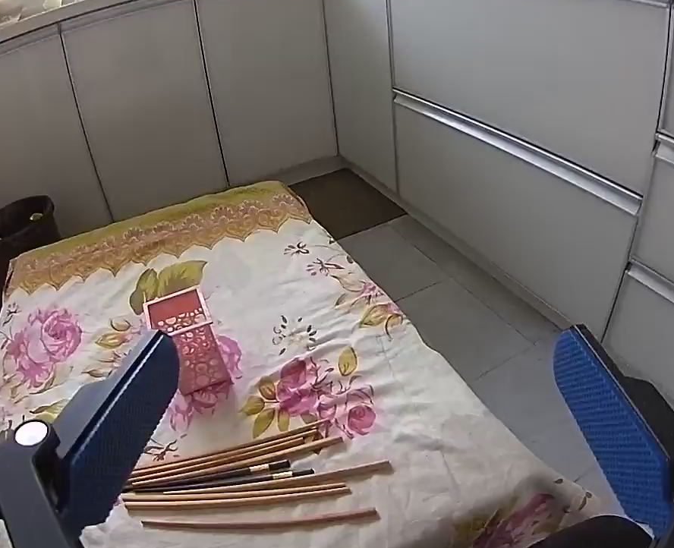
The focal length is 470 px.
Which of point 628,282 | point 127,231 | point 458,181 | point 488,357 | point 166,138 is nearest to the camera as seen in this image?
point 628,282

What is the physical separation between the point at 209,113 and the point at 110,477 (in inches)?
54.90

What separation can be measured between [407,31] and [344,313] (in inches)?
28.13

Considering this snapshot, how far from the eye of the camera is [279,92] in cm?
139.5

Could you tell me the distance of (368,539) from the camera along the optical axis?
387 millimetres

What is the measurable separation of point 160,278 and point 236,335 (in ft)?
0.680

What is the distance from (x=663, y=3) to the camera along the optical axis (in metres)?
0.422

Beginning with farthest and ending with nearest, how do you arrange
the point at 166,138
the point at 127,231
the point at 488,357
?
1. the point at 166,138
2. the point at 488,357
3. the point at 127,231

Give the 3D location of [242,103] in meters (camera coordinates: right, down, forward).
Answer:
(-0.299, -0.519, 1.360)

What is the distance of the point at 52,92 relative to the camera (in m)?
1.070

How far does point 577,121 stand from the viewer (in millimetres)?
658

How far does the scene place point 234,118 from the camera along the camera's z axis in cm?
137.6

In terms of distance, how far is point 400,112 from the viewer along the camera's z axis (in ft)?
3.764

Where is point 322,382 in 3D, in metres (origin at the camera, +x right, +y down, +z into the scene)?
(-0.018, 0.131, 0.550)

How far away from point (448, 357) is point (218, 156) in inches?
37.00

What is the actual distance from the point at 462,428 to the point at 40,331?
63.8 cm

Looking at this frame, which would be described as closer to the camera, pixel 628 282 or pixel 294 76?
pixel 628 282

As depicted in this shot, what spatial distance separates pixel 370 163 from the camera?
1.417m

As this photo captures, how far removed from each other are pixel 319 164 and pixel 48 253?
3.330 ft

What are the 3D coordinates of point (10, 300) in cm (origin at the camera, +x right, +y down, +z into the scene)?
(-60.2, 7.2, 71.1)

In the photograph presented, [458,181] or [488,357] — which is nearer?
[488,357]

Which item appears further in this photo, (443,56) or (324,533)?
(443,56)

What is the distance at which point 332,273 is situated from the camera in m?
0.718
